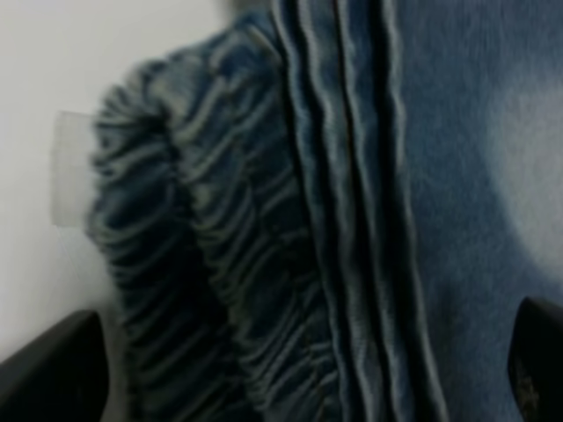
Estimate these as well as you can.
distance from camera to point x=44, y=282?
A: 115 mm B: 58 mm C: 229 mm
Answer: A
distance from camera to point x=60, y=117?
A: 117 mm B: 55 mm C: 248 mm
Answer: A
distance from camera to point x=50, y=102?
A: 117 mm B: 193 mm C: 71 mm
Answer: A
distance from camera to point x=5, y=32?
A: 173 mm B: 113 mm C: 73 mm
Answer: B
